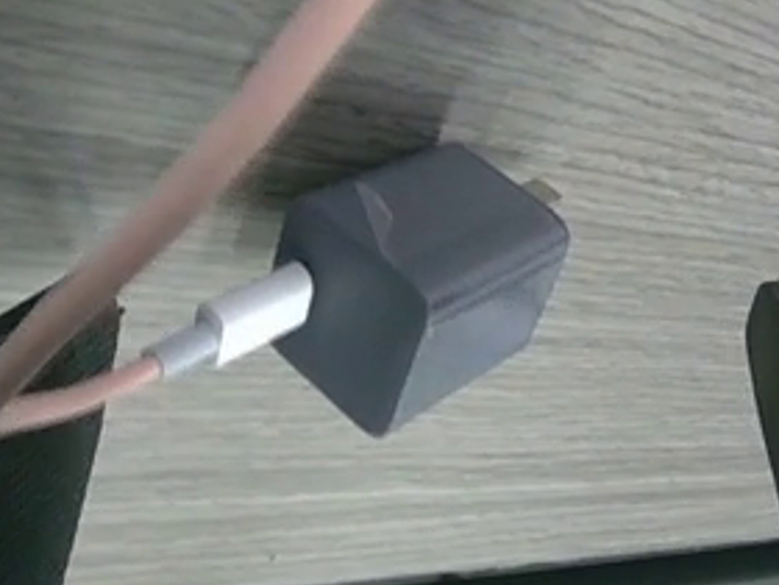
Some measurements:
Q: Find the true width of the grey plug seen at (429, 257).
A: 4.6 cm
